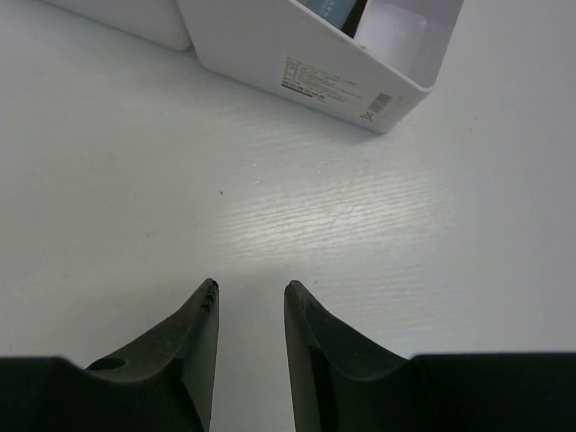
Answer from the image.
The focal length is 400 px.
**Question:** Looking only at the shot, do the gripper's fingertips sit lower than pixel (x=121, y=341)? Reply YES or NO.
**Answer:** NO

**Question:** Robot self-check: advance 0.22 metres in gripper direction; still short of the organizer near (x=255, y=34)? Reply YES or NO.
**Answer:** NO

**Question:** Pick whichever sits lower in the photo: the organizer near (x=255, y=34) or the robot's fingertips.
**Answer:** the robot's fingertips

